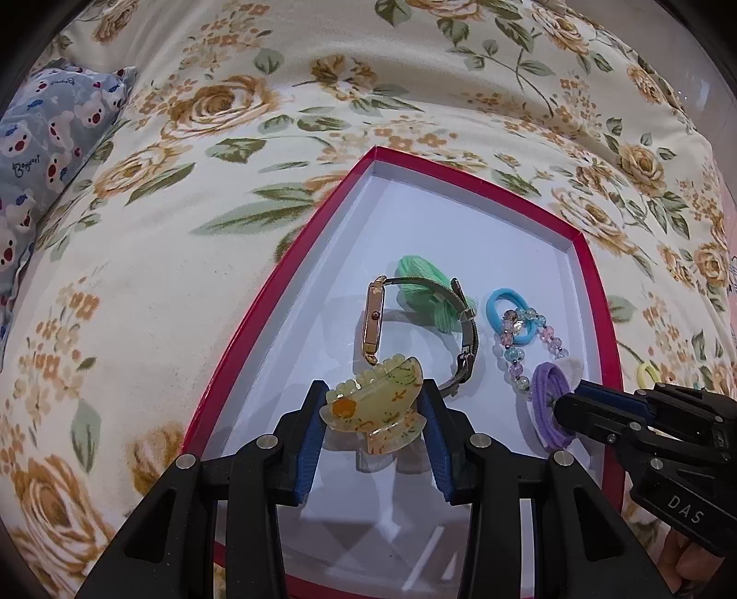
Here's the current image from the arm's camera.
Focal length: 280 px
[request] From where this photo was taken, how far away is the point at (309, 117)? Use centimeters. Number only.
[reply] 30.8
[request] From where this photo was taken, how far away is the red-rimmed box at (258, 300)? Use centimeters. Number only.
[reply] 12.1
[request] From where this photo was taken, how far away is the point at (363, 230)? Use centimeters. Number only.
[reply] 19.5
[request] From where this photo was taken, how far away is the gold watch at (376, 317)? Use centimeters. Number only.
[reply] 12.9
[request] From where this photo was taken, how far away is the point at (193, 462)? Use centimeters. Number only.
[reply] 6.4
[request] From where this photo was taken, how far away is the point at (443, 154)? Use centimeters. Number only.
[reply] 29.4
